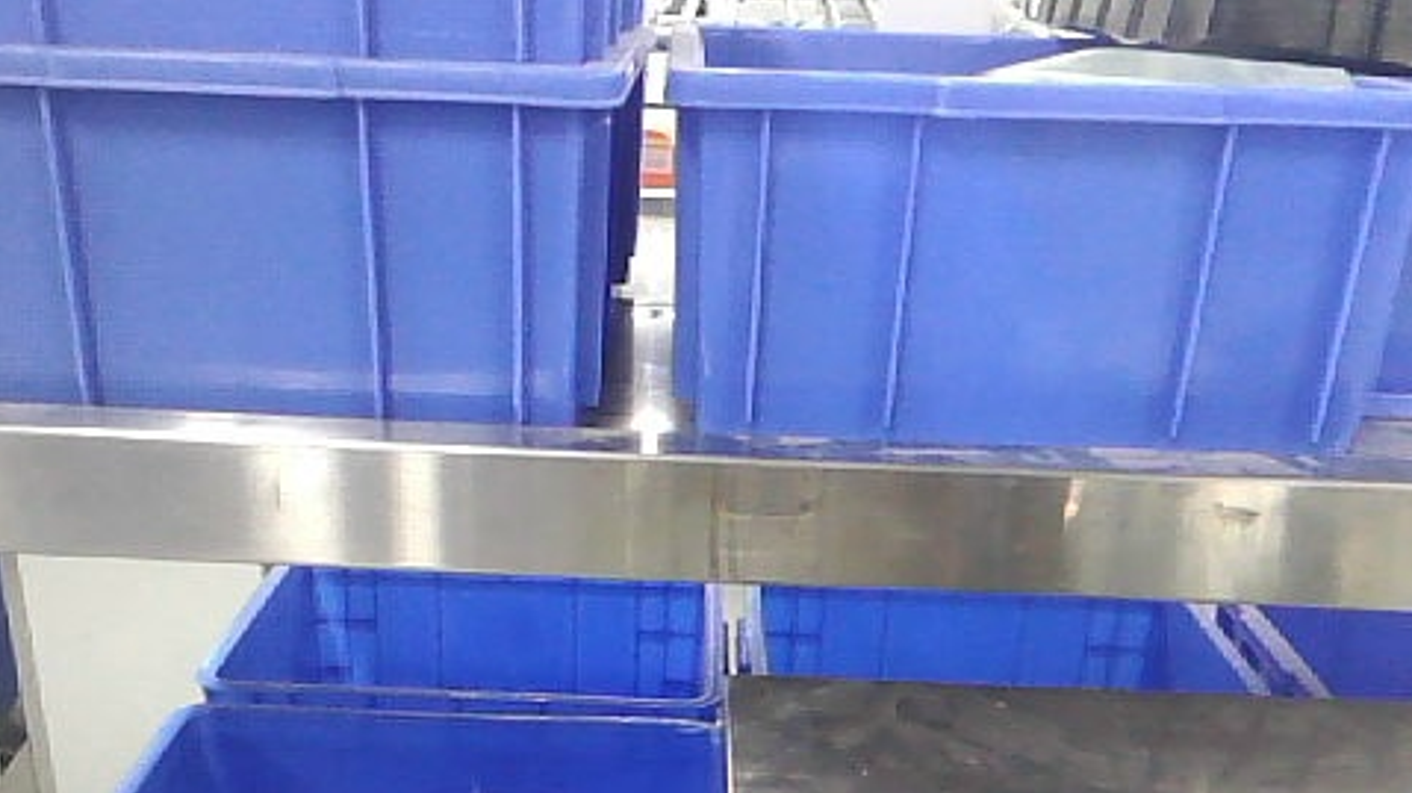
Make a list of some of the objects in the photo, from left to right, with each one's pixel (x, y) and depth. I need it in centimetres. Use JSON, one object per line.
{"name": "blue plastic crate", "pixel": [322, 638], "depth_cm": 144.8}
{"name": "blue plastic crate", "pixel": [626, 175], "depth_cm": 73.6}
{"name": "blue plastic crate", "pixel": [897, 635], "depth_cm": 141.4}

